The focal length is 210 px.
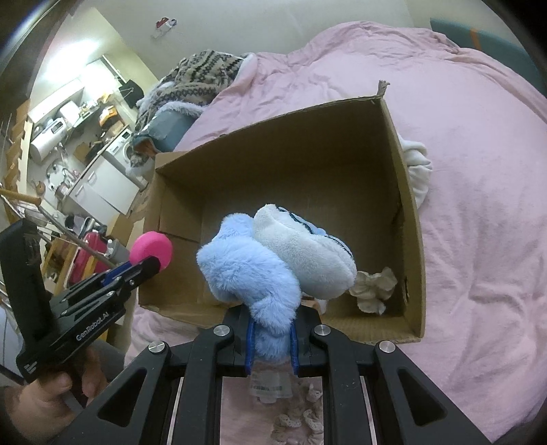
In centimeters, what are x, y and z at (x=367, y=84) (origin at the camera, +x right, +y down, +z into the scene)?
(28.3, -45.4, 45.8)

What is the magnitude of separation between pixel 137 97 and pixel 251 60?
103.55 inches

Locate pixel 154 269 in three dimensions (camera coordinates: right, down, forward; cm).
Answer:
(-11.4, 3.1, 18.0)

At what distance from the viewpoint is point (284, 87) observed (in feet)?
2.192

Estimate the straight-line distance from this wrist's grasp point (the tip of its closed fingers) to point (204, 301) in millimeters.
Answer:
198

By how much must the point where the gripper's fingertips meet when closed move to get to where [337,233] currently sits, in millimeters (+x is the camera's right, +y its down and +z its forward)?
(71, -40, 97)

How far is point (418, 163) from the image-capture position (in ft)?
0.665

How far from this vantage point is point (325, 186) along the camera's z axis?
244mm

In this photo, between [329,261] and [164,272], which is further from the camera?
[164,272]

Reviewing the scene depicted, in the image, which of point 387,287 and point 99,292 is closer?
point 99,292

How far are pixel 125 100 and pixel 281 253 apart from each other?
11.511 feet

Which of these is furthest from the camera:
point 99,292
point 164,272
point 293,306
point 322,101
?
point 322,101

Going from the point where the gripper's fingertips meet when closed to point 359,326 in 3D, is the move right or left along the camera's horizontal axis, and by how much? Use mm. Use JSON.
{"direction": "right", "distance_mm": 68}

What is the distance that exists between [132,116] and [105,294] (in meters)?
3.353

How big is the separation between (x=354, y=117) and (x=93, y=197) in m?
2.716

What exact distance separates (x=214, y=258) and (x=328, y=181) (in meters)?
0.193

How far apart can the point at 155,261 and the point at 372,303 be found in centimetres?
21.1

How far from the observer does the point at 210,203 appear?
0.326 meters

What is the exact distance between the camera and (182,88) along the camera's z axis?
552 mm

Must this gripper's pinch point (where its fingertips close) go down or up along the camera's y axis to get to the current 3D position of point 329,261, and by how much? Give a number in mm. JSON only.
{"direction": "up", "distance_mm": 25}

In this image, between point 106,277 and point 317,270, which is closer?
point 317,270

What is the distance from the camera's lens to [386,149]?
0.159m

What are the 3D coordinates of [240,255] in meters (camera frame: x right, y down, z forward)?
(-0.014, 0.008, 0.095)

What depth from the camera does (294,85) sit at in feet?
2.264

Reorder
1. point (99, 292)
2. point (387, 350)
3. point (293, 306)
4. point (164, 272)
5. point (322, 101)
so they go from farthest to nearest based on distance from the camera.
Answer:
point (322, 101) > point (164, 272) > point (99, 292) > point (293, 306) > point (387, 350)

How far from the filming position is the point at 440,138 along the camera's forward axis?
0.787 ft

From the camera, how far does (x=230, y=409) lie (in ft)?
0.588
